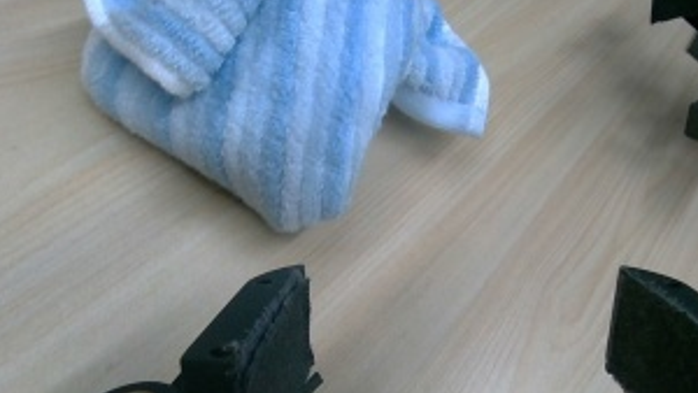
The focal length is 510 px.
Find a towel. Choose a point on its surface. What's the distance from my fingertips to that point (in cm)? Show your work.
Where the fingertips would meet: pixel (459, 303), depth ≈ 11.4 cm
Towel: pixel (273, 96), depth ≈ 14.3 cm
Ahead = object depth - fingertip depth = 14.3 - 11.4 = 2.9 cm
Right of the fingertips ≈ -5.0 cm
Down from the fingertips ≈ -5.7 cm
Total distance = √(ahead² + right² + down²) = √(2.9² + (-5.0)² + (-5.7)²) = 8.1 cm
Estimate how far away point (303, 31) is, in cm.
14.2
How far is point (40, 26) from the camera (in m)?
0.17
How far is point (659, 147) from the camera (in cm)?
29.1
